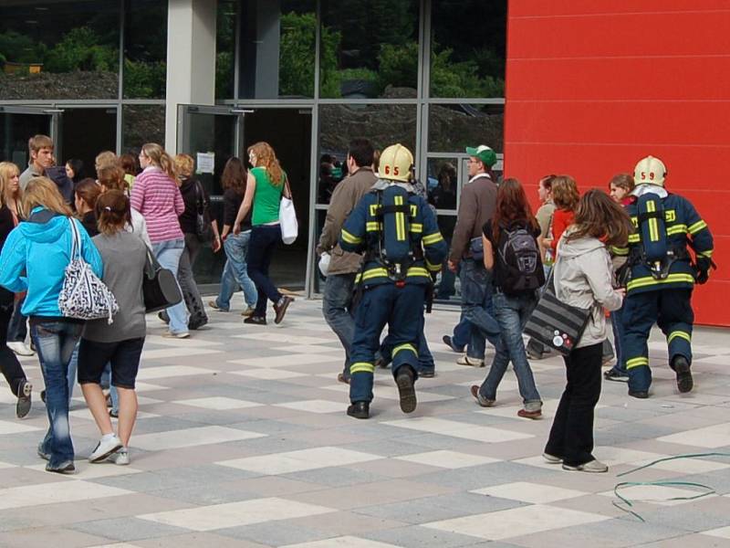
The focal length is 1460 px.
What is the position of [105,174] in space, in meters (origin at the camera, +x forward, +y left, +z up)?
(11.02, 1.96, 0.75)

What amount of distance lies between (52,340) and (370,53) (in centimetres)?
1075

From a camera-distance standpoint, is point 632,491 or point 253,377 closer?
point 632,491

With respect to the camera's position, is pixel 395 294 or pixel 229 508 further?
pixel 395 294

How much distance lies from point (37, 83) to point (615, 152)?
30.9 ft

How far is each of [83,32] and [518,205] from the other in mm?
12229

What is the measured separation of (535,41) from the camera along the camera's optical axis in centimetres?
1631

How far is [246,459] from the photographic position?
8477 millimetres

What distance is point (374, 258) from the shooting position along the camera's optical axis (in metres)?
9.87

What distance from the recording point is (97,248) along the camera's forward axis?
8.23m

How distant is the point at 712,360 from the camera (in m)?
13.5

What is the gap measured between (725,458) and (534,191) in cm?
766

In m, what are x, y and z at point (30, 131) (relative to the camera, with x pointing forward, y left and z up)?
(19.14, 4.38, 1.87)

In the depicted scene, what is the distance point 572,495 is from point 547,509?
1.31 ft

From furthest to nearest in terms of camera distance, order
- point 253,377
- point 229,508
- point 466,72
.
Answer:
point 466,72 > point 253,377 > point 229,508

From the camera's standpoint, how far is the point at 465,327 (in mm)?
13344

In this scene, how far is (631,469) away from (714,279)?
286 inches

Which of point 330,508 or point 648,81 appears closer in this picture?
point 330,508

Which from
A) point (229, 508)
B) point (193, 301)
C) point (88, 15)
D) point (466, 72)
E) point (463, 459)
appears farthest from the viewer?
point (88, 15)

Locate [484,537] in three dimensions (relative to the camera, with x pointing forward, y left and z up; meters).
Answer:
(6.74, -0.55, -1.21)

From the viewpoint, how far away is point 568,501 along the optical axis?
758 cm

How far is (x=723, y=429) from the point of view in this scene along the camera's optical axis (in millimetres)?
9930

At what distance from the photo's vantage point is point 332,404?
10547mm
